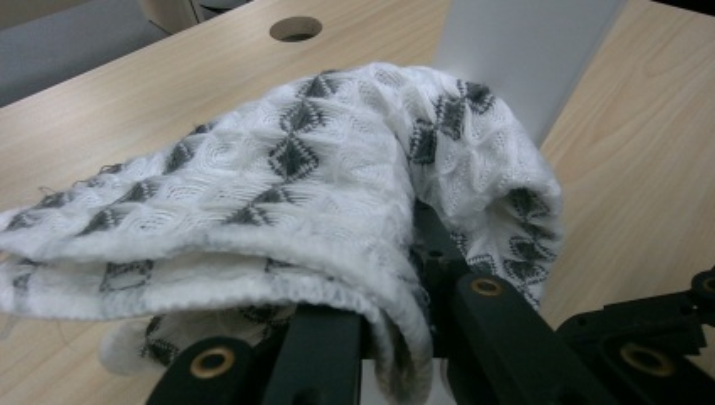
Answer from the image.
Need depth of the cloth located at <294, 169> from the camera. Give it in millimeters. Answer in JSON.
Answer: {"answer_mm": 72}
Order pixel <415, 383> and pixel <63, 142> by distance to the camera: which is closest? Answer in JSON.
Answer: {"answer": "pixel <415, 383>"}
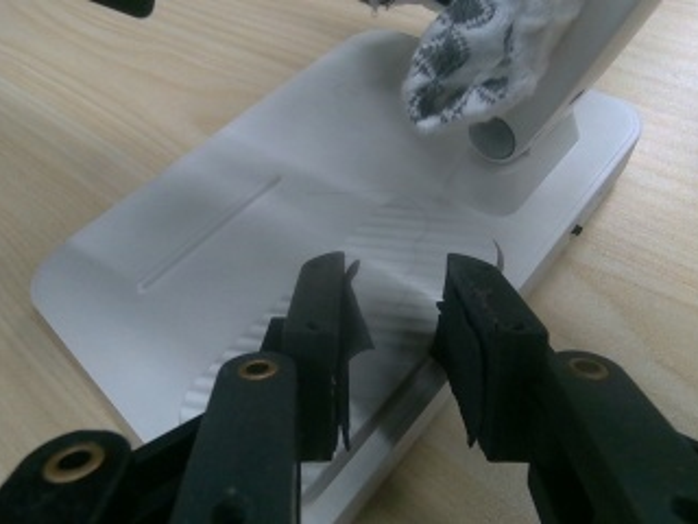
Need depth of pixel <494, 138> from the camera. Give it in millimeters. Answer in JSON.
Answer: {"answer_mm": 119}
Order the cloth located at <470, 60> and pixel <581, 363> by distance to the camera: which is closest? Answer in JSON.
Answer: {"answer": "pixel <581, 363>"}
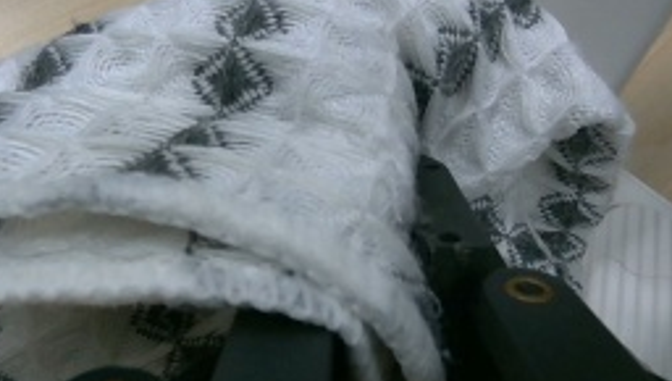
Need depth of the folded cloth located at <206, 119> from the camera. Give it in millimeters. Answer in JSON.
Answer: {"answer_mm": 70}
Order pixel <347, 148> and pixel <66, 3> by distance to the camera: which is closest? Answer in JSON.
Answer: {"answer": "pixel <347, 148>"}
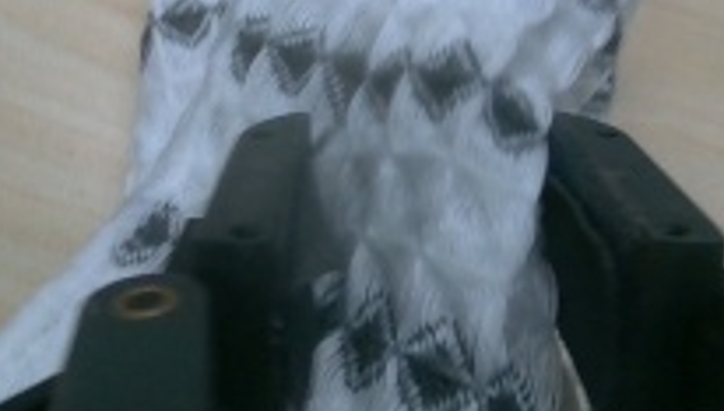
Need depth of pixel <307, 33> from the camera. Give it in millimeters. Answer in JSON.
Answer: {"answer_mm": 104}
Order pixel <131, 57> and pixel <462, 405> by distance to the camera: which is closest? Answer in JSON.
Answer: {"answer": "pixel <462, 405>"}
